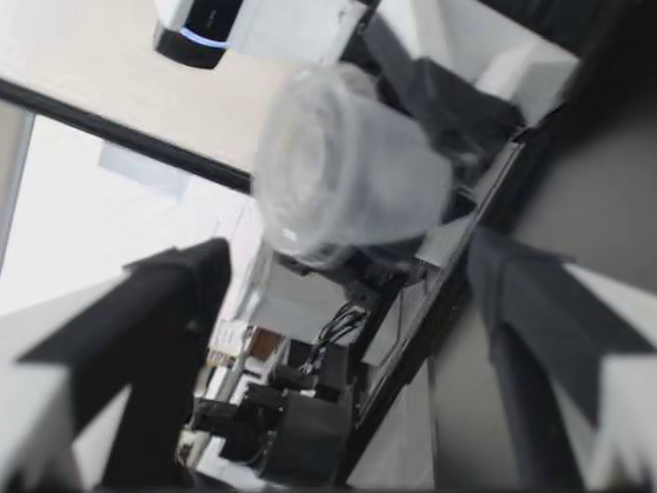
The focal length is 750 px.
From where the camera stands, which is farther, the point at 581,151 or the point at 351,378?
the point at 351,378

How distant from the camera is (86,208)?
2.428m

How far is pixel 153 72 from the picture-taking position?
119.2 centimetres

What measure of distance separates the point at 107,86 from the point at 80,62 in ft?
0.176

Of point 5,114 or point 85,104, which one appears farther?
point 5,114

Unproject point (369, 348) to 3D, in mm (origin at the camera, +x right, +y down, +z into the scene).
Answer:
(51, 129, 942)

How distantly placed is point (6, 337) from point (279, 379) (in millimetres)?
819

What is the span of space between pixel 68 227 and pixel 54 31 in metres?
1.396

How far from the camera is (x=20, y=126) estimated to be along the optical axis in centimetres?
230.6

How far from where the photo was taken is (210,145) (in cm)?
124.6

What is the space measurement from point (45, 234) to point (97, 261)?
18.9 centimetres

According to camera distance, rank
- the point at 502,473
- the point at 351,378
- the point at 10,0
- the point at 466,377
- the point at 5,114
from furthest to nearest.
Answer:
the point at 5,114 → the point at 10,0 → the point at 351,378 → the point at 466,377 → the point at 502,473

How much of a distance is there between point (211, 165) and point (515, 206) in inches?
28.37

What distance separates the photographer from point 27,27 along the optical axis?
1.166m

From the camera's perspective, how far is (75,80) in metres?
1.201

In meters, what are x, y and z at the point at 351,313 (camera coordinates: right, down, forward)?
(0.029, 0.086, 0.962)

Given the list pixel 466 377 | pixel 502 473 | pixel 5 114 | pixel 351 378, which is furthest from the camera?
pixel 5 114

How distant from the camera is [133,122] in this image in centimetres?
123.2

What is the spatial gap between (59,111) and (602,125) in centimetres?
93.6

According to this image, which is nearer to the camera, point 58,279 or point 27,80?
point 27,80

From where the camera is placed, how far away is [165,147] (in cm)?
124.3

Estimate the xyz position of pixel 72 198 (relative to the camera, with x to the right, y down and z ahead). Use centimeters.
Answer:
(-82.5, -15.6, 241.4)

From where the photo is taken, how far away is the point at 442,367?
0.656 m
